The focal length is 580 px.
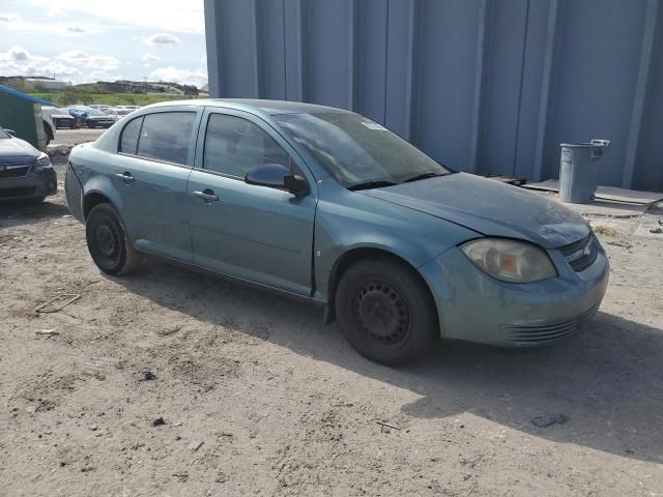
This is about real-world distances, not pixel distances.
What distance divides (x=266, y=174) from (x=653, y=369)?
2761 millimetres

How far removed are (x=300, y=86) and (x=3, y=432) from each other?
10735 millimetres

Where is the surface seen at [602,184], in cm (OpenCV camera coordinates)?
(467, -110, 995)

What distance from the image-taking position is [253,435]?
293 cm

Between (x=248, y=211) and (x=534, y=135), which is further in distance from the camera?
(x=534, y=135)

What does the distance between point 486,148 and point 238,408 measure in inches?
359

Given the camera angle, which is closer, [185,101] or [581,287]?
[581,287]

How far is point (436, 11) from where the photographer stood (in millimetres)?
11008

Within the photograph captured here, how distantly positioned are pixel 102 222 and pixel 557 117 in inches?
321

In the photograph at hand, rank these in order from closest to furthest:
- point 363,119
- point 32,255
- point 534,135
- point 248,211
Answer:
point 248,211 < point 363,119 < point 32,255 < point 534,135

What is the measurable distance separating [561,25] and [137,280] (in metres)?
8.31

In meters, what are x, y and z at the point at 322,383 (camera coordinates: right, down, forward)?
(-0.05, 0.81, 3.48)

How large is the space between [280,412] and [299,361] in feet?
2.08

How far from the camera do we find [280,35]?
1298cm

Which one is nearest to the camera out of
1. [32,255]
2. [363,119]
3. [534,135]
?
[363,119]

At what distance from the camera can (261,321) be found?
4.41 metres

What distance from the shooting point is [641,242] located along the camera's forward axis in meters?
6.61

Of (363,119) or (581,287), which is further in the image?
(363,119)

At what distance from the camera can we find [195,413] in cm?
314

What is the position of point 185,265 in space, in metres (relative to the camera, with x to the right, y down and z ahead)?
(-1.17, 0.14, 4.64)

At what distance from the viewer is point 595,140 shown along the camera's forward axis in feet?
30.1

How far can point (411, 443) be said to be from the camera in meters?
2.86

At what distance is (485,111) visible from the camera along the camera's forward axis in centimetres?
1088
